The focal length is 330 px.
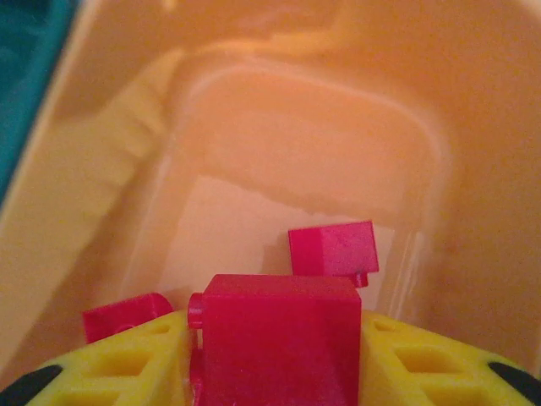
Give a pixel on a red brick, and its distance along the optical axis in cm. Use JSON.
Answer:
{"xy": [279, 330], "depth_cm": 7.7}

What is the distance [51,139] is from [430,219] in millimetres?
151

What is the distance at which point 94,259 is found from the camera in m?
0.14

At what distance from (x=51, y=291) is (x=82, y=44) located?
0.09 m

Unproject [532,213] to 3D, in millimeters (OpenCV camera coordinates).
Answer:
(83, 3, 102)

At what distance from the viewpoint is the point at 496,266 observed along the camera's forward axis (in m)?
0.11

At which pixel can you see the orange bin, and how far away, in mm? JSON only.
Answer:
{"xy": [254, 135], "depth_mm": 162}

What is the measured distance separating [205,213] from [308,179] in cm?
5.1

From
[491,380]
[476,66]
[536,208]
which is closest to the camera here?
[491,380]

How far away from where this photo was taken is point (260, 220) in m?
0.15

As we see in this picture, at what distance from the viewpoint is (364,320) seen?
0.268 feet

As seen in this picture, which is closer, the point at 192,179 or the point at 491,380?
the point at 491,380

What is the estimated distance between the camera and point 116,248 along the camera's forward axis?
5.91 inches

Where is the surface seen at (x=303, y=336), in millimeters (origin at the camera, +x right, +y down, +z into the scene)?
(8, 30, 76)

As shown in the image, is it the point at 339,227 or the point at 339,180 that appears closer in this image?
the point at 339,227

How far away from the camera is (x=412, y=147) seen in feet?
0.51

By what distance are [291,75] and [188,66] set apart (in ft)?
0.16

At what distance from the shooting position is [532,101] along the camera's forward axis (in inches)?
4.35

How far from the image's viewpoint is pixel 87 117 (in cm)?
11.6
